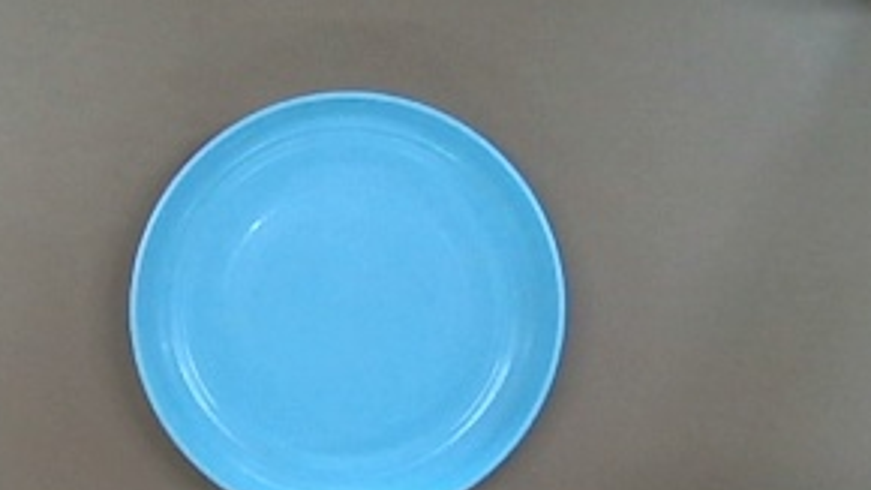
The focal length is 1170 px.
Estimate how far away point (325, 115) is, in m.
0.531
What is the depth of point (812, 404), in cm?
55.7
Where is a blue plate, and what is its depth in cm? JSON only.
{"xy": [349, 299], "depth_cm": 54.8}
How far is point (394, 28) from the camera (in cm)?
53.7
